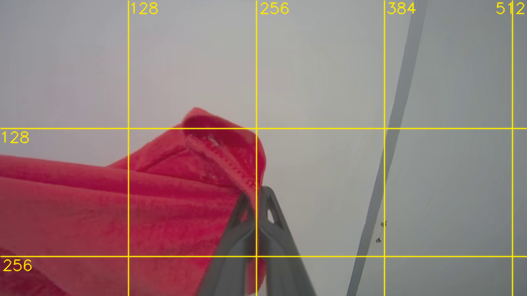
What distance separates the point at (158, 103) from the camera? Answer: The camera's distance to the point at (158, 103) comes out to 35.3 cm.
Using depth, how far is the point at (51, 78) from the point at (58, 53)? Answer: distance from the point at (51, 78) to the point at (58, 53) is roughly 4.1 cm
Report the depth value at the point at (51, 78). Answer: In camera coordinates, the point at (51, 78) has a depth of 33.8 cm.
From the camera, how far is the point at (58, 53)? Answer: The distance between the lens and the point at (58, 53) is 33.5 cm.
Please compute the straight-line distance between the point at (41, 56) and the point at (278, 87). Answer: The Euclidean distance from the point at (41, 56) to the point at (278, 87) measures 37.0 cm.
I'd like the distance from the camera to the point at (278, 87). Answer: From the look of it, the point at (278, 87) is 36.2 cm from the camera.
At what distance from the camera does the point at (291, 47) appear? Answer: The depth of the point at (291, 47) is 35.7 cm.
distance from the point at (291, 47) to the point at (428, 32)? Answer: The distance separating the point at (291, 47) and the point at (428, 32) is roughly 22.9 cm.
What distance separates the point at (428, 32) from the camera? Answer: Along the camera's viewing axis, the point at (428, 32) is 37.9 cm out.
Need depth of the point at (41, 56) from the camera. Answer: Seen from the camera, the point at (41, 56) lies at a depth of 33.4 cm.
